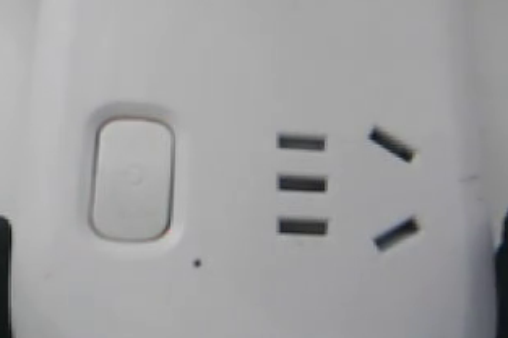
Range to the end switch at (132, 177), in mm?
116 millimetres
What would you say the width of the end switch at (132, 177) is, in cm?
1.2 centimetres
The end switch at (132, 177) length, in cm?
1.8 centimetres
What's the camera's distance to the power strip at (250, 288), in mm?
113 millimetres
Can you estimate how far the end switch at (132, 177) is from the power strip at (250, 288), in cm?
2.3 centimetres
